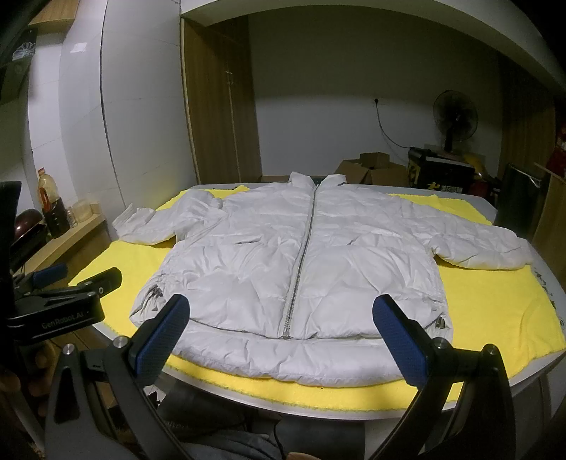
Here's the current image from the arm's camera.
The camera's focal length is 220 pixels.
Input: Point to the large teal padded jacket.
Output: Can't see any large teal padded jacket
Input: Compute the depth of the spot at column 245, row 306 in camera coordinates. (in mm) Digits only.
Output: 294
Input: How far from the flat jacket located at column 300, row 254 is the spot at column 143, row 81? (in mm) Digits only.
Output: 853
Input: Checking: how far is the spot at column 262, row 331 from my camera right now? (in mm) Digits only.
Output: 262
